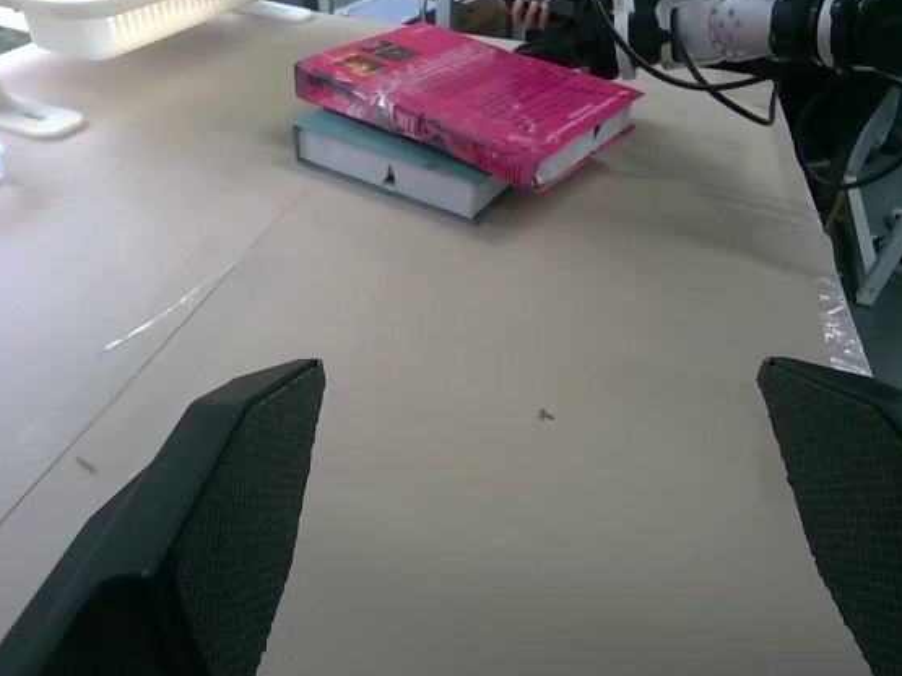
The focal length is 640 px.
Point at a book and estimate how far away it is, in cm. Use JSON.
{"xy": [379, 160], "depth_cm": 43.9}
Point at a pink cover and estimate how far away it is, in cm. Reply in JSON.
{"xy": [444, 90], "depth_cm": 45.6}
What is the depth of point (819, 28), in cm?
41.4
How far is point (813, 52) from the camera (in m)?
0.430
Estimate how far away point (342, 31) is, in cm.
69.2
